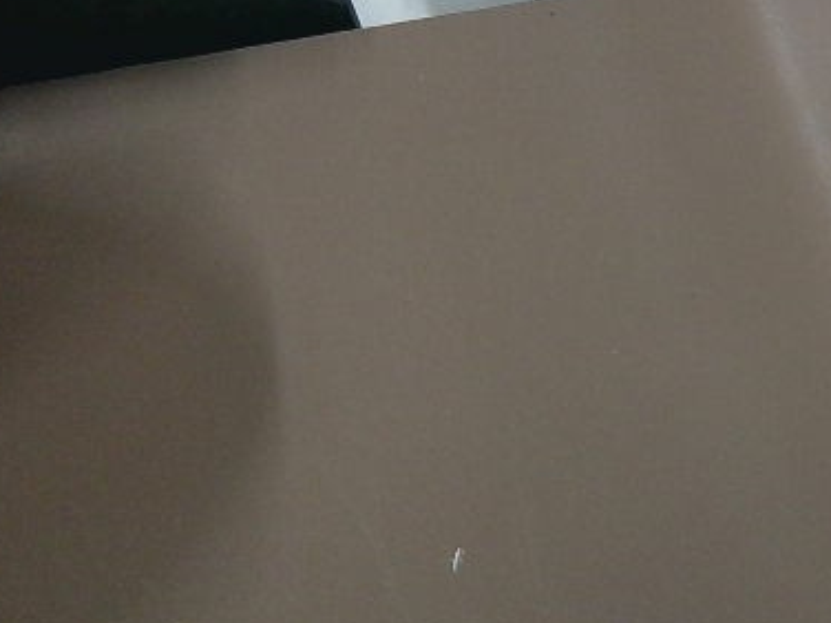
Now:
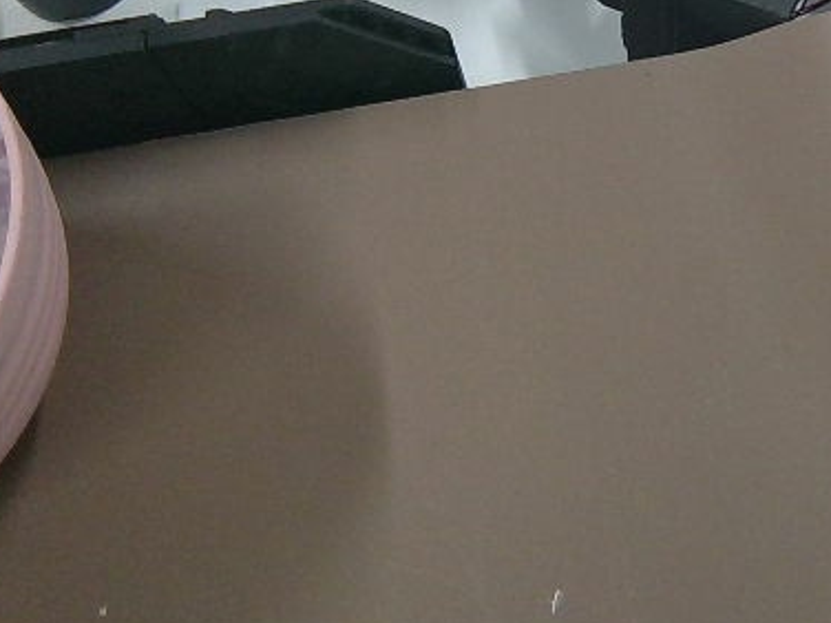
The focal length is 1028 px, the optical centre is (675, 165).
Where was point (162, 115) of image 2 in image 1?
[24, 59]
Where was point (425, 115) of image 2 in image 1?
[312, 58]
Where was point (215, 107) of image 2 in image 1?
[83, 49]
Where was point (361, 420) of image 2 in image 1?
[249, 380]
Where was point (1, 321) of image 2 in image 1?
out of view
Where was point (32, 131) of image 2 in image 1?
out of view
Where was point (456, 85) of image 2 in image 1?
[347, 24]
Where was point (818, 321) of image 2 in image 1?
[725, 269]
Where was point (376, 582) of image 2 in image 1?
[269, 546]
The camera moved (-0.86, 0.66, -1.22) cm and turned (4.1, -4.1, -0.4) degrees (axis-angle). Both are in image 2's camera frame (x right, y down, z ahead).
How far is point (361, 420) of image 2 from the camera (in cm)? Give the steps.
In image 1: (249, 380)
Lens distortion: small
With the camera's turn undone = (249, 380) rotated by (-4.1, 4.1, 0.4) degrees = (325, 449)
Parallax in x = 325 − 361 = -36 px
Pixels from centre = 325 − 675 = -350 px
Depth = (focal length × move right − pixels from centre × move ahead) / parallax = (1028 × (-0.86) − (-350) × (-1.22)) / (-36) = (-884.08 − 427) / (-36) = -1311.08 / (-36) = 36.4 cm
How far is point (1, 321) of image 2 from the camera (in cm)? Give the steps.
In image 1: out of view, so can't triangulate
Depth ≈ 28.0 cm
